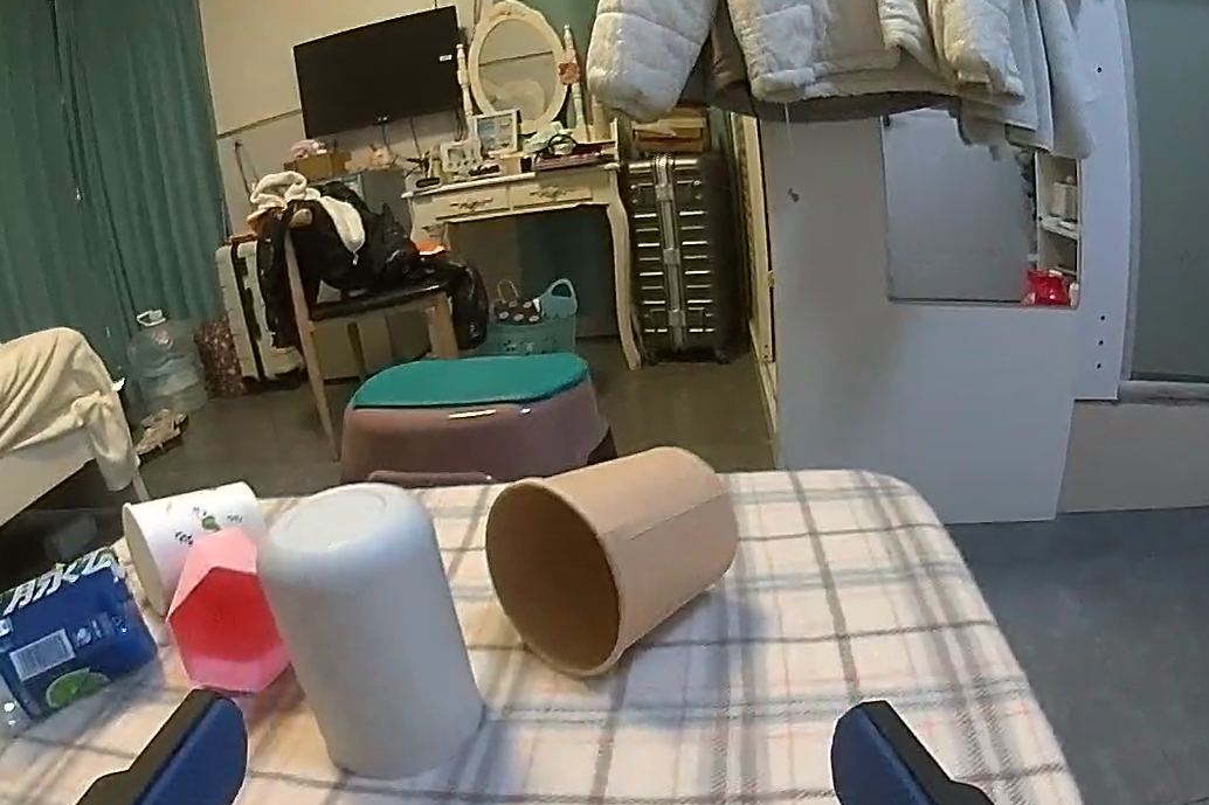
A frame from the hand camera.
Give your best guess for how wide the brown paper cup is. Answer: Roughly 7.5 centimeters.
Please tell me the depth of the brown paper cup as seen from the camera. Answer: Roughly 27.4 centimeters.
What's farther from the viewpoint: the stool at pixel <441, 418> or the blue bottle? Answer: The stool.
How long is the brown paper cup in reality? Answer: Roughly 11.6 centimeters.
